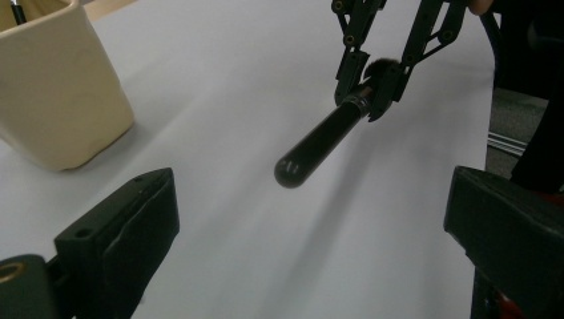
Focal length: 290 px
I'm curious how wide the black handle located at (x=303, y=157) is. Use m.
0.014 m

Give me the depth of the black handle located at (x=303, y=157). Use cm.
14.1 cm

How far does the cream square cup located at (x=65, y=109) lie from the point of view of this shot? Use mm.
198 mm

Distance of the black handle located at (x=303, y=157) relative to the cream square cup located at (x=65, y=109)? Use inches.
6.8 in

